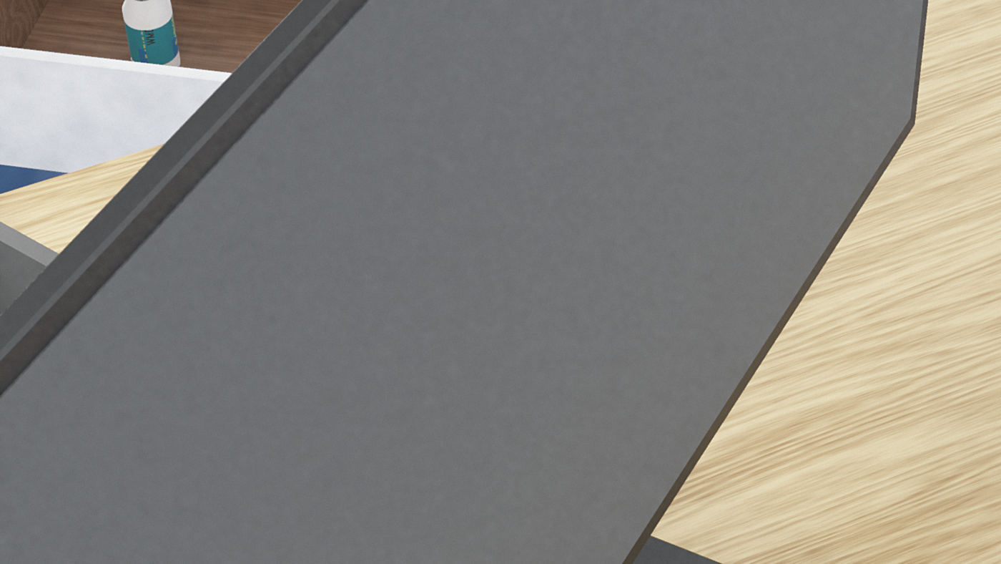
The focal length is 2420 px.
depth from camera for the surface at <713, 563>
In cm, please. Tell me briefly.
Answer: 104.3 centimeters or so.
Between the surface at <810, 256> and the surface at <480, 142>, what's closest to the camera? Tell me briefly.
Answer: Looks like the surface at <480, 142>.
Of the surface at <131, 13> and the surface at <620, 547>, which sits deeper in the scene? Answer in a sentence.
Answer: It's the surface at <131, 13>.
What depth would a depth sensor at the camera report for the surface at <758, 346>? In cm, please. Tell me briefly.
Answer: Somewhere near 98.0 centimeters.
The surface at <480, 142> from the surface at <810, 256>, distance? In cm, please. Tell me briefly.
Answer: About 37.0 centimeters apart.
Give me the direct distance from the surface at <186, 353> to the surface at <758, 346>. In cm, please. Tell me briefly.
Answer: Best guess: 46.3 centimeters.
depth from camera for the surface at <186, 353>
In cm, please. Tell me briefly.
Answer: Estimated at 55.2 centimeters.
